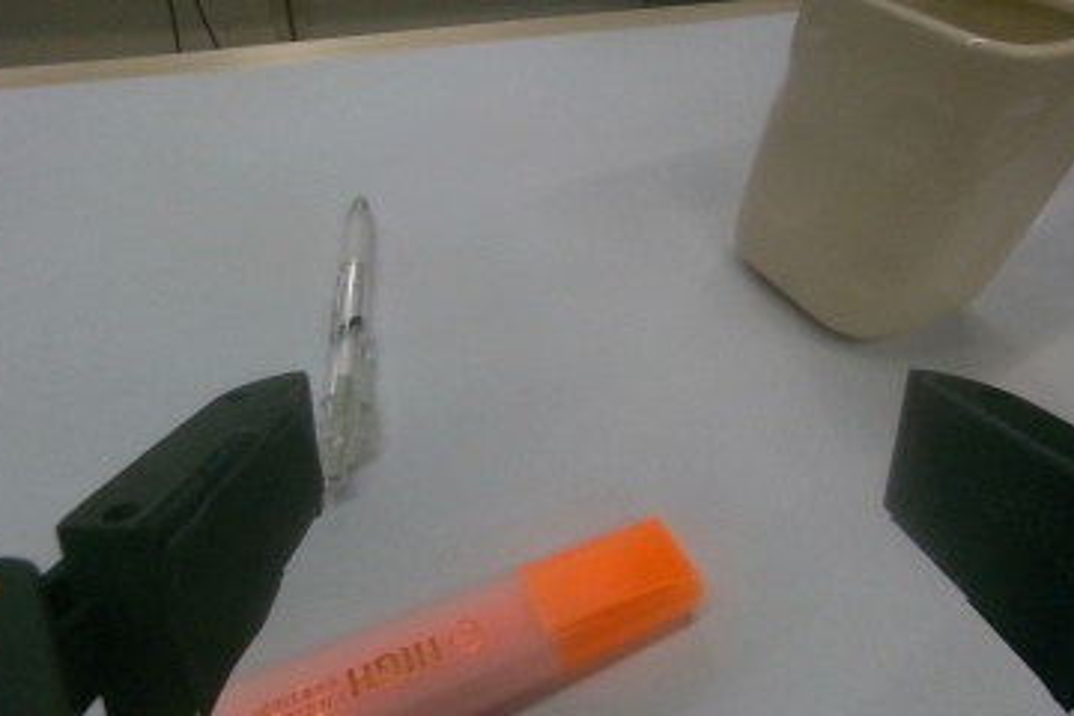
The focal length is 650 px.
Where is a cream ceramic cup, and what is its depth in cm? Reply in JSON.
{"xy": [947, 99], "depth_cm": 17.7}
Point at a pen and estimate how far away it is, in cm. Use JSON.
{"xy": [344, 422], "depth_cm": 18.7}
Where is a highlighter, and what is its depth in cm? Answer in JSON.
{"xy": [463, 657], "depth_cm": 13.7}
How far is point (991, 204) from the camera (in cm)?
20.1
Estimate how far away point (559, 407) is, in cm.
20.9
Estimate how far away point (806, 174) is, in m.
0.223
